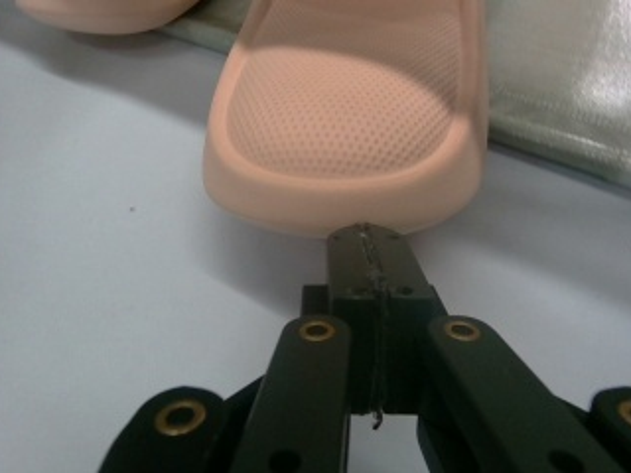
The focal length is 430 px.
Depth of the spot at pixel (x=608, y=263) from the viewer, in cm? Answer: 13.2cm
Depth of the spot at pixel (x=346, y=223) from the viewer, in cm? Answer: 10.2cm
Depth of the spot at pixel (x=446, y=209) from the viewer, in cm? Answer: 10.2cm
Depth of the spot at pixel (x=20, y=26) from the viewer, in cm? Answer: 26.0cm
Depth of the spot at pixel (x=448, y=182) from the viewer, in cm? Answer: 9.7cm
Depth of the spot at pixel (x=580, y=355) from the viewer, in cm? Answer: 11.9cm
